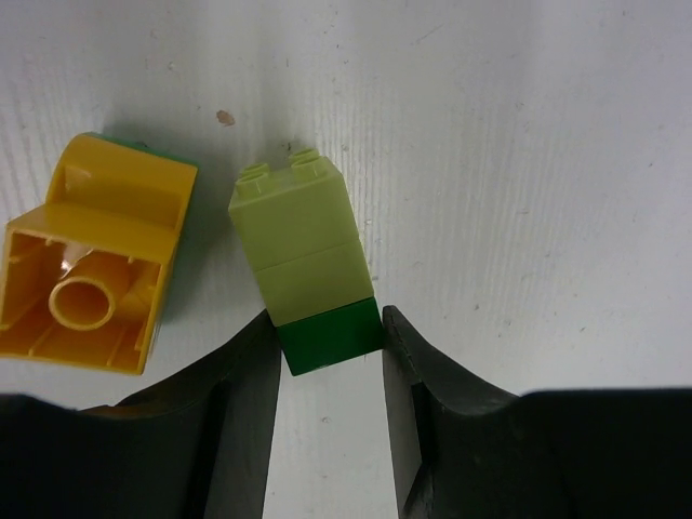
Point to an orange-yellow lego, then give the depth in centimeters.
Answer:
(97, 269), 9.7 centimeters

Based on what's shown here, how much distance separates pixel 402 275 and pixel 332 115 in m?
0.068

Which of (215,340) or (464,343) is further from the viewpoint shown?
(464,343)

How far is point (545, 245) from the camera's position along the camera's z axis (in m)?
0.186

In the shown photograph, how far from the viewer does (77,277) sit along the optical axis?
94 millimetres

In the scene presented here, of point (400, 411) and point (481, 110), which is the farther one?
point (481, 110)

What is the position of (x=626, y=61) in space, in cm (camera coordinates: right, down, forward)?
(10.9, -7.9, 16.5)

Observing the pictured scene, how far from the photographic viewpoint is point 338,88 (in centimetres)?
14.2

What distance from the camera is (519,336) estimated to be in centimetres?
20.0

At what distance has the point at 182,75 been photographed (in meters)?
0.129

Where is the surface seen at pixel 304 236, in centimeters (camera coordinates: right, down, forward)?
(-1.2, -0.7, 11.9)

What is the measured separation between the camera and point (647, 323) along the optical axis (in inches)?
8.66

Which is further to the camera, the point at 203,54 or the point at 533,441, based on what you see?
the point at 203,54

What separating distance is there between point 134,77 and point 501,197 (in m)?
0.136

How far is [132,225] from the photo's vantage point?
0.104 meters

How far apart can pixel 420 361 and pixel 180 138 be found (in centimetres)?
10.1

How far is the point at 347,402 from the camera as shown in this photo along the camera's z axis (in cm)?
18.8

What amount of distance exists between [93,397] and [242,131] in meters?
0.112
